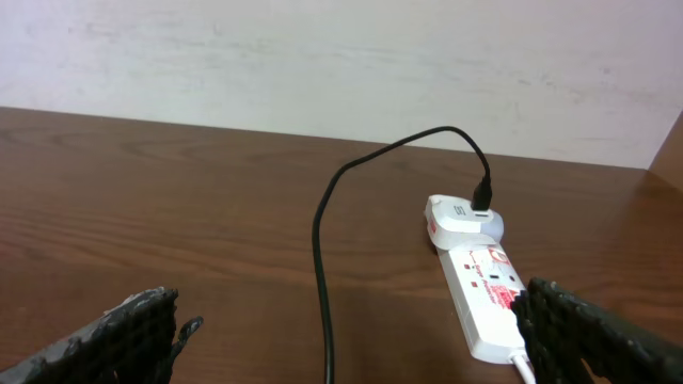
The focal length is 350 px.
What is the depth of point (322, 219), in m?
0.410
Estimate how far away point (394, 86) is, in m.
0.576
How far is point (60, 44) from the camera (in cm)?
55.4
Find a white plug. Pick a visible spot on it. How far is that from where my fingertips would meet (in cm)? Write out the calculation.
Where the fingertips would meet: at (337, 317), depth: about 9.5 cm
White plug: at (465, 230), depth: about 33.9 cm
Ahead = object depth - fingertip depth = 33.9 - 9.5 = 24.4 cm
Right of the fingertips: about 12.5 cm
Down from the fingertips: about 0.5 cm
Straight-line distance = sqrt(ahead^2 + right^2 + down^2) = sqrt(24.4^2 + 12.5^2 + 0.5^2) = 27.4 cm
